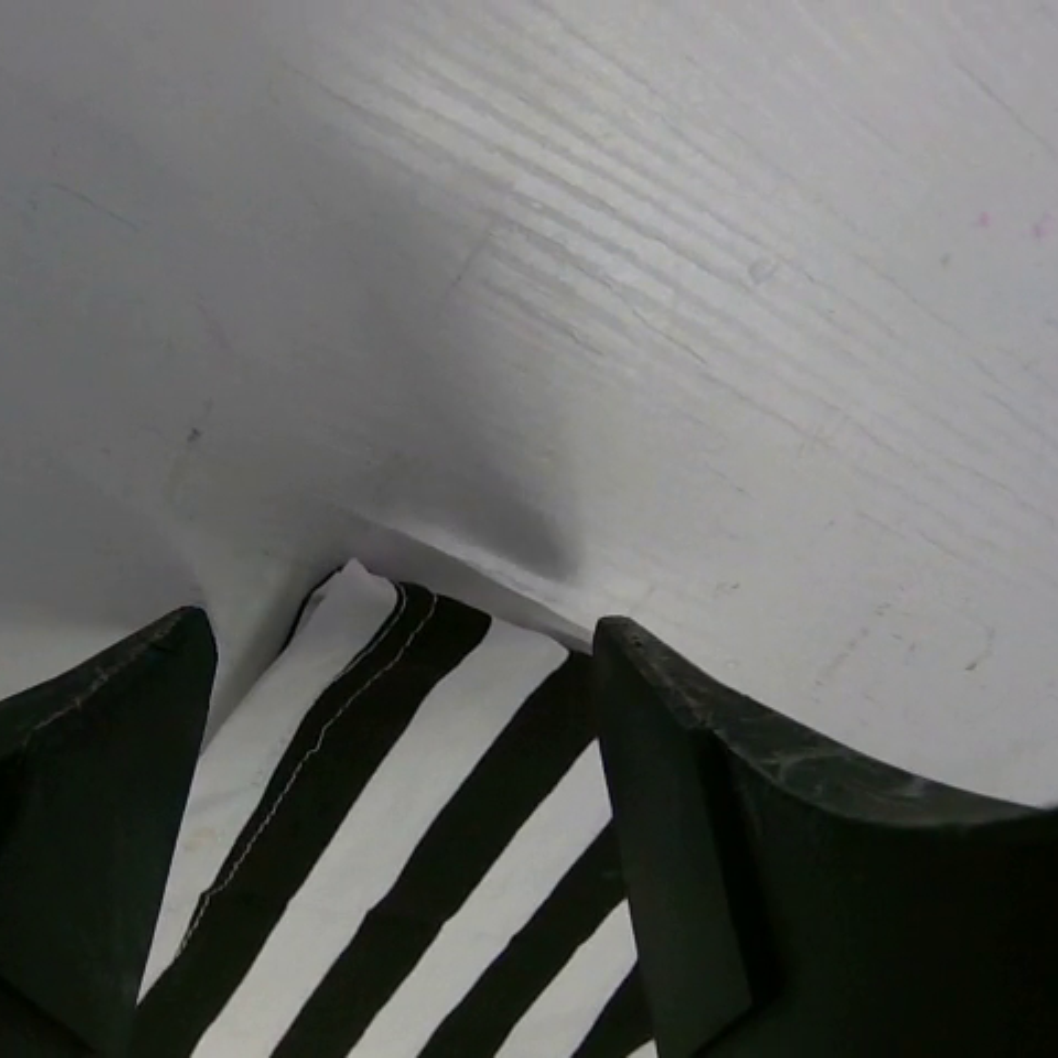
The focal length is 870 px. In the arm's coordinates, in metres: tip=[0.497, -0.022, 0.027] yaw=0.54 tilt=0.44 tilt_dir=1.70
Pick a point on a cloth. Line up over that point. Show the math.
Cloth: pixel (378, 750)
Where the gripper would land: (391, 611)
Gap right in the image: about -0.003 m
Gap up in the image: about -0.033 m
Image right, in the arm's axes = (cos(yaw), sin(yaw)) = (cos(0.54), sin(0.54)) = (0.858, 0.514)
Image up, in the arm's axes = (-sin(yaw), cos(yaw)) = (-0.514, 0.858)
Move = gap right * image right + gap up * image up = -0.003 * (0.858, 0.514) + (-0.033) * (-0.514, 0.858) = (0.014, -0.030) m
Target = tip + move = (0.497, -0.022) + (0.014, -0.030) = (0.511, -0.052) m
Length of the move = sqrt(0.014^2 + (-0.030)^2) = 0.033 m
Already lined up (within 0.02 m)? 0.033 >= 0.02, so no
